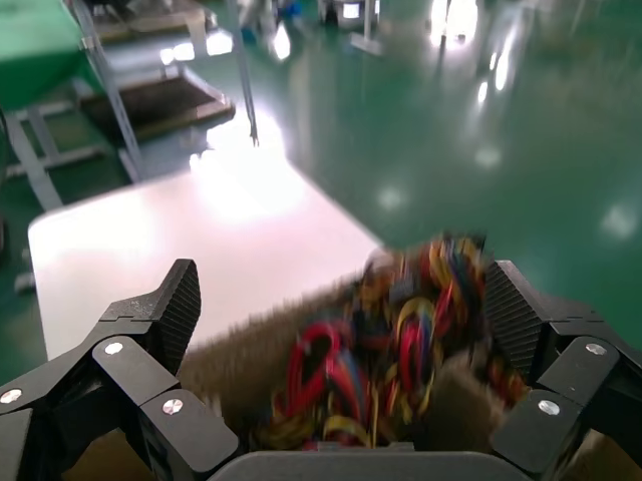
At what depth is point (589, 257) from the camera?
1645 millimetres

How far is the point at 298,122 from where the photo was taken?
8.495 ft

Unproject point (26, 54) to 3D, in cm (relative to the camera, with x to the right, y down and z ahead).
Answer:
(-77.2, -48.8, 112.7)

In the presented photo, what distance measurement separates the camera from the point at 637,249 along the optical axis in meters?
1.665

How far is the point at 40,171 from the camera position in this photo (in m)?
1.411

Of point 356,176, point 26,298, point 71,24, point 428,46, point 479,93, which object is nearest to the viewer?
point 71,24

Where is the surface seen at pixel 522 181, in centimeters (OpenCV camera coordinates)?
(92.4, -26.9, 202.7)

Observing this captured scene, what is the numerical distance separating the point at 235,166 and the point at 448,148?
1528 mm

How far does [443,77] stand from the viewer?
296.1 cm

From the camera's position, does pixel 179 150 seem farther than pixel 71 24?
Yes

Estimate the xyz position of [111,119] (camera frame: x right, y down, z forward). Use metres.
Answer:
(-0.828, -0.478, 1.714)

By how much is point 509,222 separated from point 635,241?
0.461 metres

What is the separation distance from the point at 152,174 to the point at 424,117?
1601 mm

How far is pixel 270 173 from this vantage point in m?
1.016

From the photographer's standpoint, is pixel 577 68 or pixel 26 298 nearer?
pixel 26 298

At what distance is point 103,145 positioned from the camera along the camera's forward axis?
246.2cm

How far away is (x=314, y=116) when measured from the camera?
2640 millimetres

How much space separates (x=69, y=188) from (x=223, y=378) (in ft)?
7.294

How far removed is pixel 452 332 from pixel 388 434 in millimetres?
107

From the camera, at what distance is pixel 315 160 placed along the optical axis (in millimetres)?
2251

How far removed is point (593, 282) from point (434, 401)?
147.5 centimetres

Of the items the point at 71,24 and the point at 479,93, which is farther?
the point at 479,93

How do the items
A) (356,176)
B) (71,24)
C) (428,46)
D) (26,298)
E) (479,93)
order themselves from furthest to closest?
(428,46) > (479,93) > (356,176) > (26,298) > (71,24)
